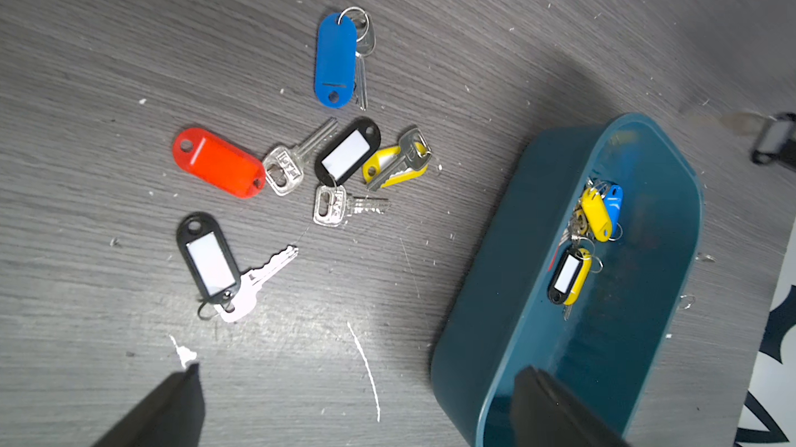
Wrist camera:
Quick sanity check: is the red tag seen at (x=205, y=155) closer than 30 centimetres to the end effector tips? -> yep
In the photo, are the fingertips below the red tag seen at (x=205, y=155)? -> yep
